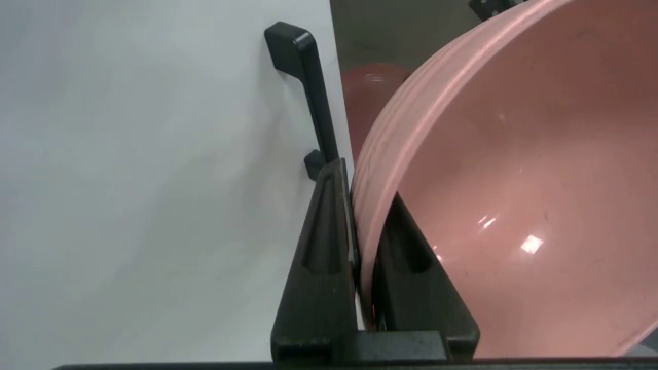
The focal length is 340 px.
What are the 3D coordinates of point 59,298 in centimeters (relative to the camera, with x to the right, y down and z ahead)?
(-10.0, 4.0, 12.2)

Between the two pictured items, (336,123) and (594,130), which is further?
(336,123)

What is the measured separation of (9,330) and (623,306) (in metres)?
0.240

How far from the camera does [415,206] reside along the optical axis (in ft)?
0.465

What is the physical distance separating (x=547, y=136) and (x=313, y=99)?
99 millimetres

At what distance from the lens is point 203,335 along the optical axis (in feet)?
0.661

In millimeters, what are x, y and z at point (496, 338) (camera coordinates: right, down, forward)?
(75, 67, 151)

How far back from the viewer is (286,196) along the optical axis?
198 mm

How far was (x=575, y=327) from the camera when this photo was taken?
0.492ft

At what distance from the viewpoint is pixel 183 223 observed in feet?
0.491

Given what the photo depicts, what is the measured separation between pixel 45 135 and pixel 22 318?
0.069 metres

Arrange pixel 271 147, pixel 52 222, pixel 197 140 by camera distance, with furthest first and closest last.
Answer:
1. pixel 271 147
2. pixel 197 140
3. pixel 52 222

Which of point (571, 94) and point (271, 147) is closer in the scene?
point (571, 94)

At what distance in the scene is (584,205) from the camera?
0.148 meters

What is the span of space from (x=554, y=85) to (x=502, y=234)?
0.067 meters

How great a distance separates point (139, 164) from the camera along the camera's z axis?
0.397ft

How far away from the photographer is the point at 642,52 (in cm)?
11.5

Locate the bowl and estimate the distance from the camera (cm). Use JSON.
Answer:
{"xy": [514, 195], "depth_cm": 15.1}
